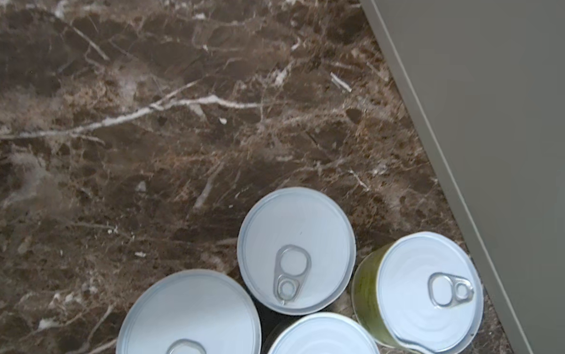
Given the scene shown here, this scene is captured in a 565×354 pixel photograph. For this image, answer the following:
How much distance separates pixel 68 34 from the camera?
31.2 cm

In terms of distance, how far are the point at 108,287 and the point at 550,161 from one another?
307 millimetres

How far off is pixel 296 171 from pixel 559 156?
188 millimetres

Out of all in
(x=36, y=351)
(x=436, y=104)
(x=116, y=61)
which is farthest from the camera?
(x=116, y=61)

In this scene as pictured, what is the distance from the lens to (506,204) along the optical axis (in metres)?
0.218

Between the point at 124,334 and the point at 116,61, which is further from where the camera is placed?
the point at 116,61

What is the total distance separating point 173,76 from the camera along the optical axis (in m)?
0.307

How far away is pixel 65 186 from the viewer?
0.878ft

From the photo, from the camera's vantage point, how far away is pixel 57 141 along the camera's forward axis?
0.279 m

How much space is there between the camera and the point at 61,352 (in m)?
0.230

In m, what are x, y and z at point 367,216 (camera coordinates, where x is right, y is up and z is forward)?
(0.076, -0.033, 0.275)

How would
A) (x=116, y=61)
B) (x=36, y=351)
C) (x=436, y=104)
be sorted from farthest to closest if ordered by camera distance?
(x=116, y=61)
(x=436, y=104)
(x=36, y=351)

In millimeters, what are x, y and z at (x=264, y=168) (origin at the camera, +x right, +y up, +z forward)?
(-14, 6, 283)

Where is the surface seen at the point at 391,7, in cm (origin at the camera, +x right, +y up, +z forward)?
(10.4, 14.8, 30.2)

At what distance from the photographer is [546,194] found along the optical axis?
18.6cm

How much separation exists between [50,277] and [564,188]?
34.5 centimetres

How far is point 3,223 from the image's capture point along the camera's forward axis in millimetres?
256

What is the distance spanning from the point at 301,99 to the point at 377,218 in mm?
125

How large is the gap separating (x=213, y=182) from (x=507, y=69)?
228 millimetres

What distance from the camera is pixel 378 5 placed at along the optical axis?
324 millimetres

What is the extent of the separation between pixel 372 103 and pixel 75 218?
0.266 meters

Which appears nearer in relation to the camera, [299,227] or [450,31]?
[299,227]
